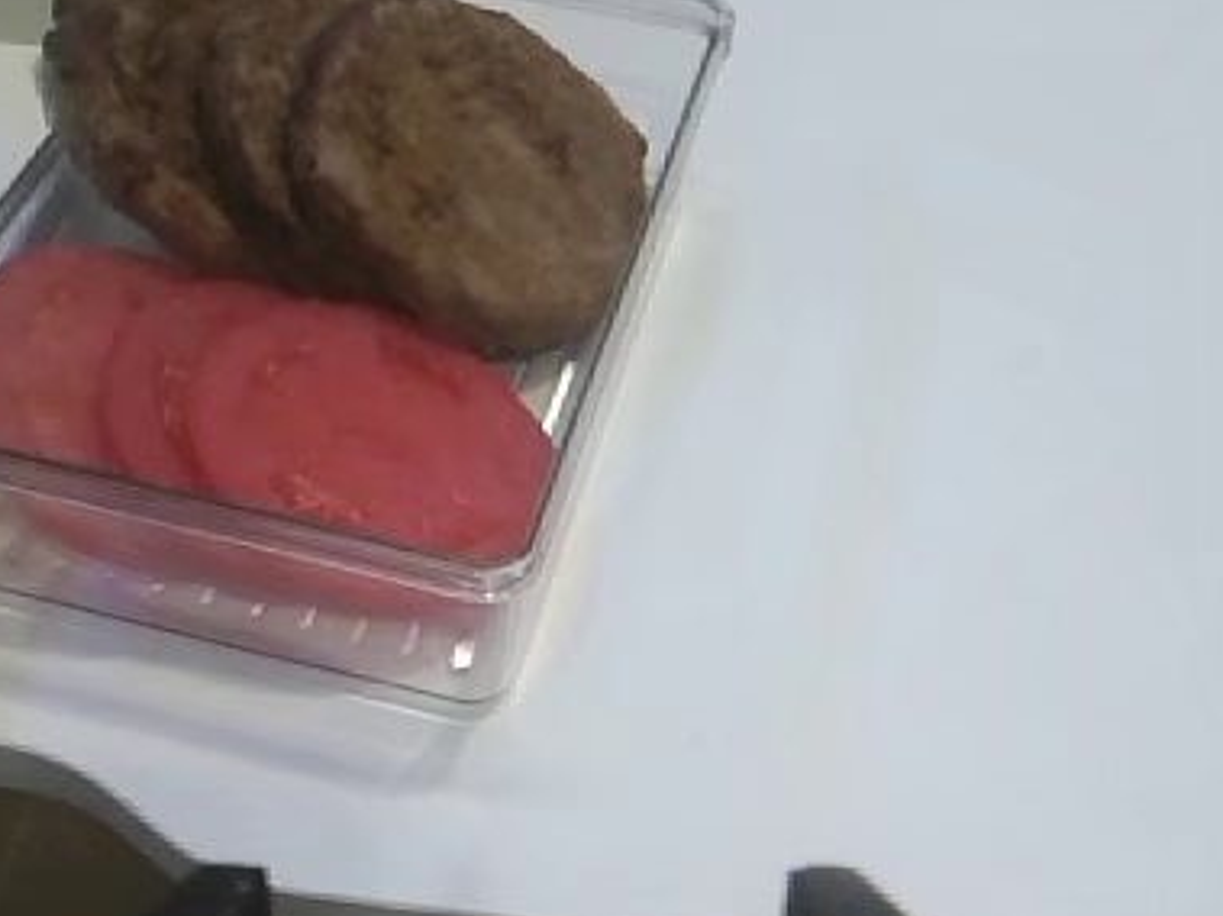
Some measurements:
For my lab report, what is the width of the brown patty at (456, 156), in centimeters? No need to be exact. 8 cm
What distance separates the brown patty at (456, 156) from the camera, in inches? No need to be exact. 14 in
